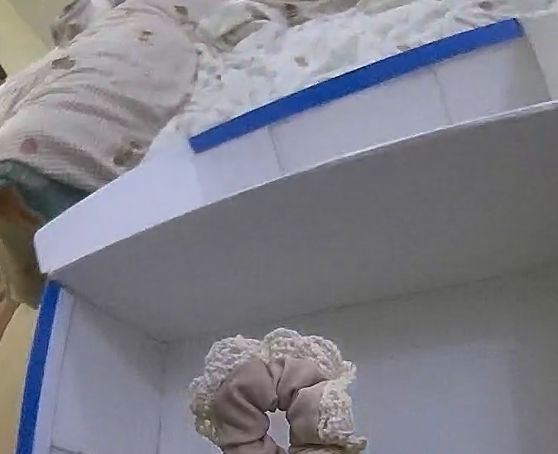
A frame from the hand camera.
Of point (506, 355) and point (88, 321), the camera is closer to point (506, 355).
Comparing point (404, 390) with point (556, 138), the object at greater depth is point (404, 390).
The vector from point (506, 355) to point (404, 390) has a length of 6.2 centimeters.
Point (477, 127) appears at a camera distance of 19.8 centimeters.
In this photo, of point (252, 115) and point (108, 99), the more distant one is point (108, 99).
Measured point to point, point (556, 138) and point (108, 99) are 65.4 centimeters apart.
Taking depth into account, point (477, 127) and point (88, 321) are 27.0 centimeters apart.
